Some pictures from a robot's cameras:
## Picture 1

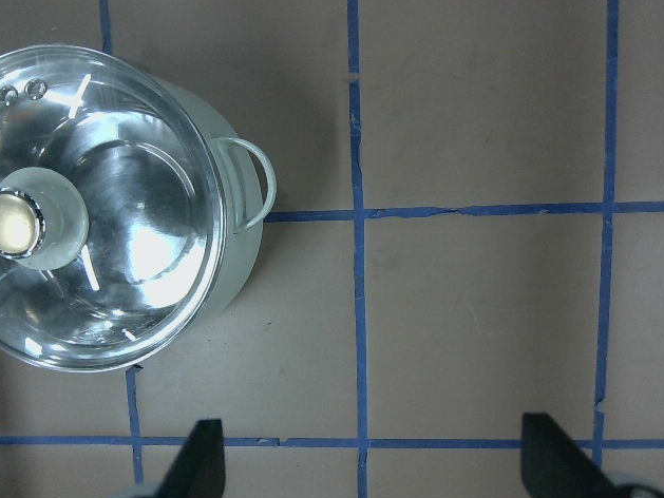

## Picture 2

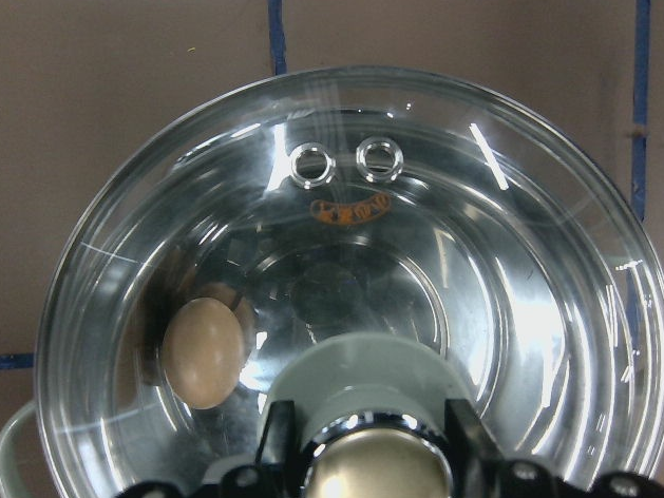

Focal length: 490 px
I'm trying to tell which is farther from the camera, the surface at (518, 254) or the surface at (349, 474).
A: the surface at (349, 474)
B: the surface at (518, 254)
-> B
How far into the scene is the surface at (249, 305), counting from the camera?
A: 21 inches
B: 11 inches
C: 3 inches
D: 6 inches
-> B
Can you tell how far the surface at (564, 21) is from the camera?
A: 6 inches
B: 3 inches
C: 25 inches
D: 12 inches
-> D
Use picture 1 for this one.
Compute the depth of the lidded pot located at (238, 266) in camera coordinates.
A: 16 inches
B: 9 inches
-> A
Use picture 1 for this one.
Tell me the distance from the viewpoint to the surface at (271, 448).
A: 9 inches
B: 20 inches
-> B
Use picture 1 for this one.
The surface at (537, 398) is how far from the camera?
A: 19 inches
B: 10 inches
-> A
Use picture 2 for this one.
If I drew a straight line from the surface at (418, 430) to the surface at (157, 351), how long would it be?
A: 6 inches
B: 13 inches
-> A
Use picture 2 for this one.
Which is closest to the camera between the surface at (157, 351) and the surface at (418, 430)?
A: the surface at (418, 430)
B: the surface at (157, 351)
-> A
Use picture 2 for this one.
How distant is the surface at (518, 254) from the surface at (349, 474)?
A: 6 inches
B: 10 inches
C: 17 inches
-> A
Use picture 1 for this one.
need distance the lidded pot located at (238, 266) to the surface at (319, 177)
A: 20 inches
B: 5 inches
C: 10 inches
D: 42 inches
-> B
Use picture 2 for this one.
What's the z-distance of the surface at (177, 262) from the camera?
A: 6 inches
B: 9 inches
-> B
